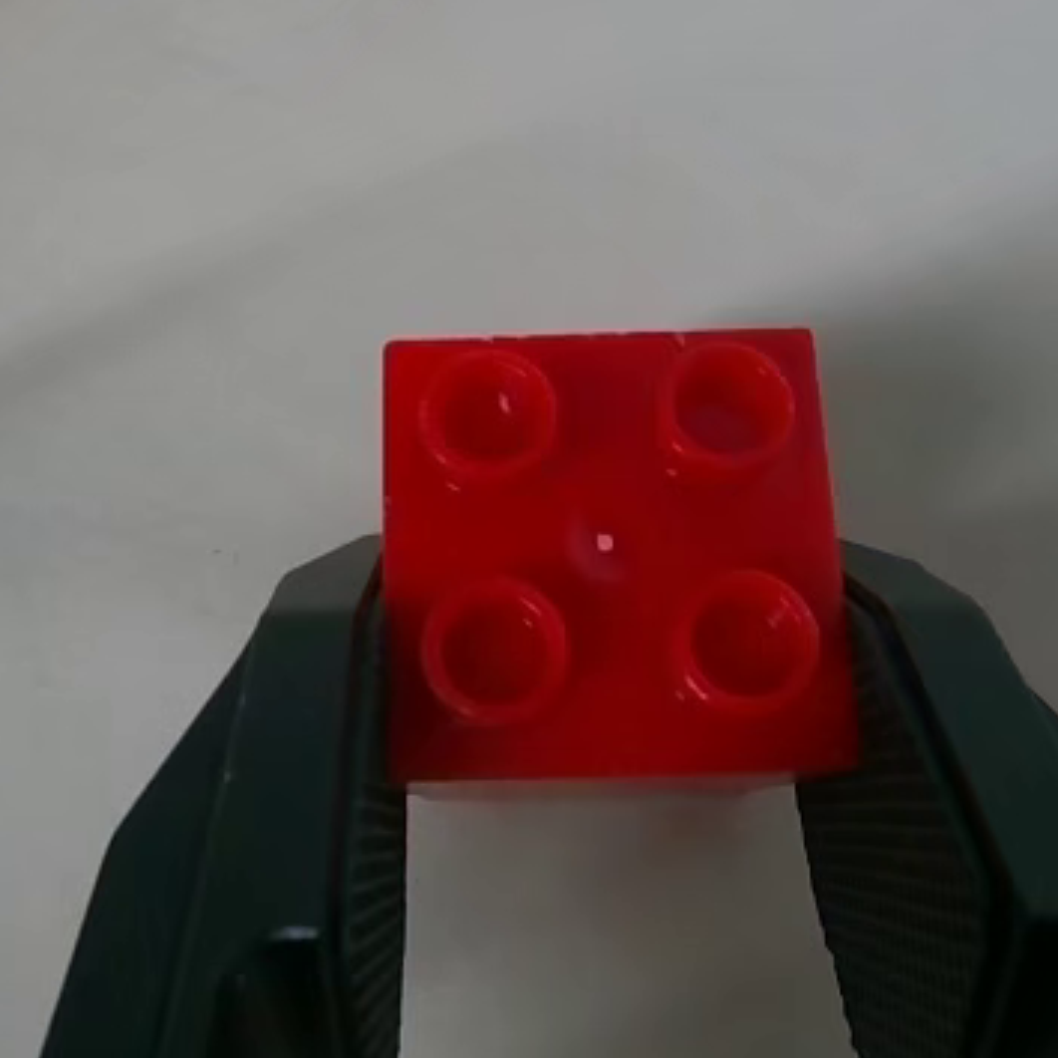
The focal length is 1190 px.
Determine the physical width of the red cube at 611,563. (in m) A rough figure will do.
Approximately 0.03 m.

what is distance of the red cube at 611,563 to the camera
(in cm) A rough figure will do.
8 cm from the camera.

